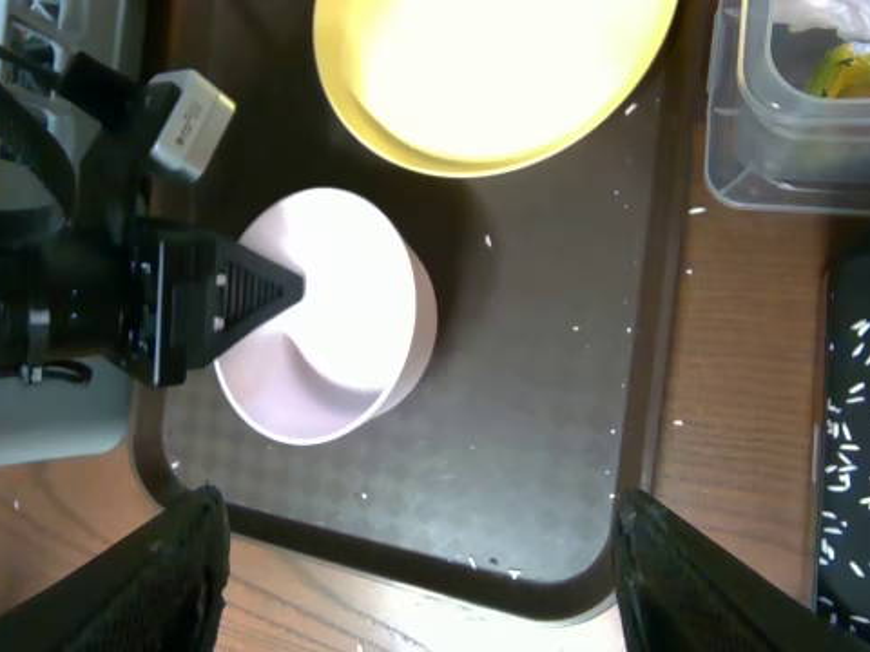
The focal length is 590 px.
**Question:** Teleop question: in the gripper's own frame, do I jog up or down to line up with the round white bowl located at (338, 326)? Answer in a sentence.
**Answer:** For pointing at the round white bowl located at (338, 326), the required vertical shift in the gripper frame is down.

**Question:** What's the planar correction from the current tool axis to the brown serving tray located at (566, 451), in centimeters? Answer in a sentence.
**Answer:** The sideways and vertical offset from the gripper's axis to the brown serving tray located at (566, 451) is 7.4 cm to the right and 10.5 cm down.

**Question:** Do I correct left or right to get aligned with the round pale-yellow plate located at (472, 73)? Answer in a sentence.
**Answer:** Relative to the end effector, the round pale-yellow plate located at (472, 73) falls on the right.

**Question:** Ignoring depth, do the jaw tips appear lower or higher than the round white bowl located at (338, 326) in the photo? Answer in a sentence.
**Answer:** In the photo, the jaw tips appear lower than the round white bowl located at (338, 326).

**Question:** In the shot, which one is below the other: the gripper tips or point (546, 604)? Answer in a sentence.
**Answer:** Point (546, 604) appears below the gripper tips in the shot.

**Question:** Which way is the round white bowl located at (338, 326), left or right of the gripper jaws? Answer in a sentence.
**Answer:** Relative to the end effector, the round white bowl located at (338, 326) falls on the left.

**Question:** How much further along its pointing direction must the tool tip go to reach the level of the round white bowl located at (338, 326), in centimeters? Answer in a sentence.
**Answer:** Only counting the approach direction, the round white bowl located at (338, 326) is forward of the fingertip plane by 22.5 cm.

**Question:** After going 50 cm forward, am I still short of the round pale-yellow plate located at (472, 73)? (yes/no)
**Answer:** no

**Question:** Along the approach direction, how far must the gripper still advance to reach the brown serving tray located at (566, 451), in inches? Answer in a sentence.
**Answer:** The approach-axis offset between the TCP and the brown serving tray located at (566, 451) is 6.5 in.

